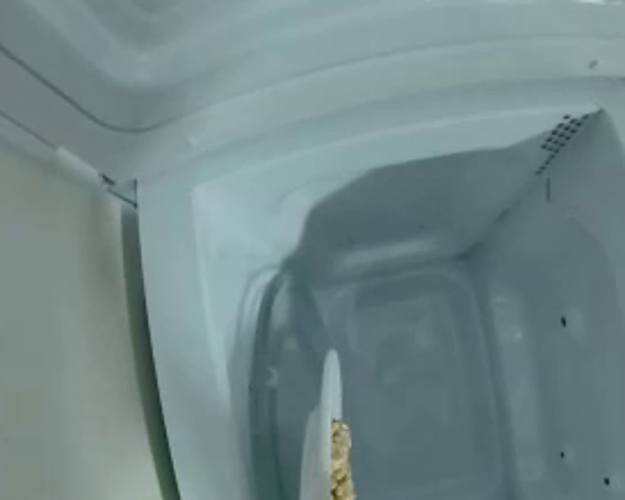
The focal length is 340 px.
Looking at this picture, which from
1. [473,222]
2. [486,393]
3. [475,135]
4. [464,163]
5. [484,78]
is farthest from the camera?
[486,393]

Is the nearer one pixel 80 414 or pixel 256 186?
pixel 80 414

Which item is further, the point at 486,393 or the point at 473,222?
the point at 486,393

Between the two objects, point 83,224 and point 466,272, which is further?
point 466,272

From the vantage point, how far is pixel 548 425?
0.221 metres

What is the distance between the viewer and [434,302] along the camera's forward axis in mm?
361

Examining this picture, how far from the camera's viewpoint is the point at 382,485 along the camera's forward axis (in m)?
0.304

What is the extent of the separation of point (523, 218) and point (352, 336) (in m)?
0.216

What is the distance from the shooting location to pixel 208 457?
0.112 meters

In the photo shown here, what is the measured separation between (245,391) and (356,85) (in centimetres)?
12.6

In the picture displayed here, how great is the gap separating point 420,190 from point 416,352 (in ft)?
0.631

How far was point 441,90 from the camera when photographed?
13.0 cm

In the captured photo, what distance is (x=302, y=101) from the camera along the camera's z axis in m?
0.128

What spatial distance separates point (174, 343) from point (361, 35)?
0.126 m

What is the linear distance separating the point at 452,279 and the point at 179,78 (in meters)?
0.329

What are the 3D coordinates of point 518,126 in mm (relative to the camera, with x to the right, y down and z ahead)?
(89, -59, 142)

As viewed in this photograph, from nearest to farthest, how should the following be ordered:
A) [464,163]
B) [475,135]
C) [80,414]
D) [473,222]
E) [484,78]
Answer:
1. [80,414]
2. [484,78]
3. [475,135]
4. [464,163]
5. [473,222]

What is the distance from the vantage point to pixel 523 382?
0.266 m

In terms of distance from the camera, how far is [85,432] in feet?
0.322

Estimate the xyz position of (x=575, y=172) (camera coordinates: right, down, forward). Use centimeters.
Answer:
(12.6, -4.5, 14.7)

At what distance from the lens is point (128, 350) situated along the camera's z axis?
0.445 ft

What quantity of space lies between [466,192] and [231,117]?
0.170 meters

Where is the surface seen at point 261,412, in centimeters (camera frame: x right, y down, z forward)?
(-2.4, 7.0, 13.9)
